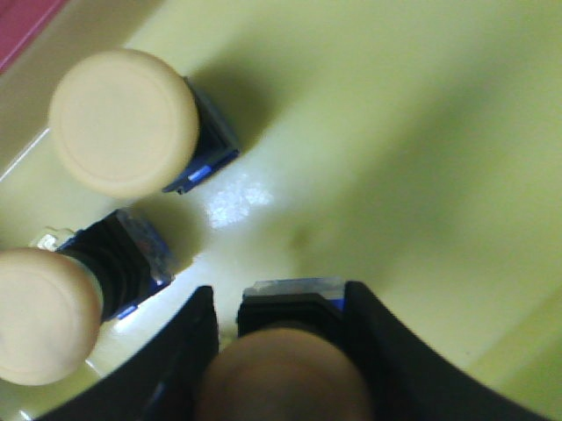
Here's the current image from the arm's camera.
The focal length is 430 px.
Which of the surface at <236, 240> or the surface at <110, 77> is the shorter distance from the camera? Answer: the surface at <110, 77>
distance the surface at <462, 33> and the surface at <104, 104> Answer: 142 millimetres
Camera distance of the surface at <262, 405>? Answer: 85 millimetres
